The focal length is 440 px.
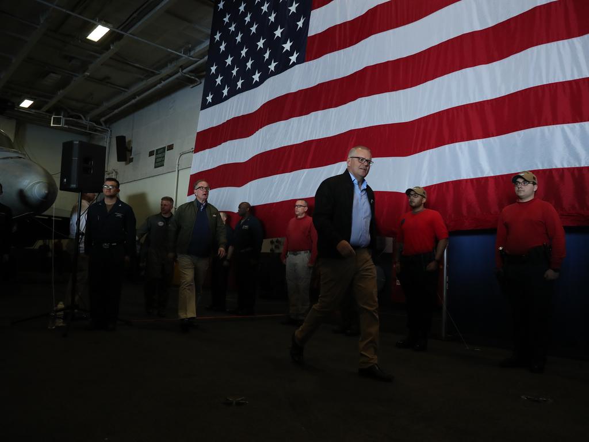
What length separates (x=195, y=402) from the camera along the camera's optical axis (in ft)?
6.58

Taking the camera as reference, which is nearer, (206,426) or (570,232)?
(206,426)

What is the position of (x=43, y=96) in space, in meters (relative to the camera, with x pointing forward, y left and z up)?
(13.33, 7.64, 3.77)

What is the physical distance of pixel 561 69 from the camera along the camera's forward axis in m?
3.22

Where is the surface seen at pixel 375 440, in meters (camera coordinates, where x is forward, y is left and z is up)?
(1.63, -0.30, -0.82)

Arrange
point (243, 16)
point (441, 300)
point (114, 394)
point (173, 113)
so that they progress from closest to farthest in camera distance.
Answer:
point (114, 394), point (441, 300), point (243, 16), point (173, 113)

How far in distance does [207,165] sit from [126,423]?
15.4ft

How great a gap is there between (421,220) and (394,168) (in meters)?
0.65

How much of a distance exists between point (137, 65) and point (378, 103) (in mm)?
8858

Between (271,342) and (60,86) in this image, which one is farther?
(60,86)

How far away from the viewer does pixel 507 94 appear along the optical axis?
11.3 ft

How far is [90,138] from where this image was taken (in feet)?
53.3

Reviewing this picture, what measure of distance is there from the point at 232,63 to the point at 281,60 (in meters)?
1.10

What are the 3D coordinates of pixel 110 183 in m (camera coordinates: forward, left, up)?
(4.16, 1.75, 0.36)

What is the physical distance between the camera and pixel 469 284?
4086mm

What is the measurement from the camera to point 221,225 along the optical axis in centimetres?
429

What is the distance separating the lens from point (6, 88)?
41.4 ft

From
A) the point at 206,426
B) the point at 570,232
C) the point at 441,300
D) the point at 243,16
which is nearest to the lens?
the point at 206,426

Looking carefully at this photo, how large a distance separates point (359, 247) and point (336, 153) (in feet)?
6.52

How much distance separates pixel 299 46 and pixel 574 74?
299cm

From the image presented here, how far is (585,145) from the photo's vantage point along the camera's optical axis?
302 centimetres

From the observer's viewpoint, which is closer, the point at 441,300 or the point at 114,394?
the point at 114,394

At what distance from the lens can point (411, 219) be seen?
3.65 meters
